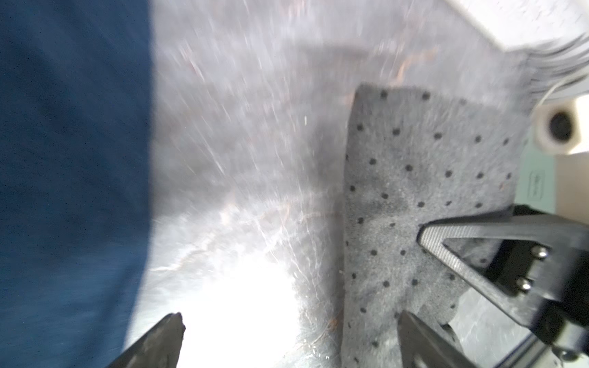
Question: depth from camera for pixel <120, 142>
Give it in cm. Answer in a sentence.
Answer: The range from the camera to pixel <120, 142> is 13.7 centimeters.

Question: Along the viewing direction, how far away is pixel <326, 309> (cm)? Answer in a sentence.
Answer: Along the camera's viewing axis, pixel <326, 309> is 21.3 centimeters out.

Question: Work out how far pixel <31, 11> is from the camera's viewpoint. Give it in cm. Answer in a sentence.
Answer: From the lens, pixel <31, 11> is about 11.5 centimeters away.

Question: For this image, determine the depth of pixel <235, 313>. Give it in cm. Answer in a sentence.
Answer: Judging by eye, pixel <235, 313> is 17.4 centimeters from the camera.

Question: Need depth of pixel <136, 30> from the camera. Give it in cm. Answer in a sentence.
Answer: From where the picture was taken, pixel <136, 30> is about 14.1 centimeters away.

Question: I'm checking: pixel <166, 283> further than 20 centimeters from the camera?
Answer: No.

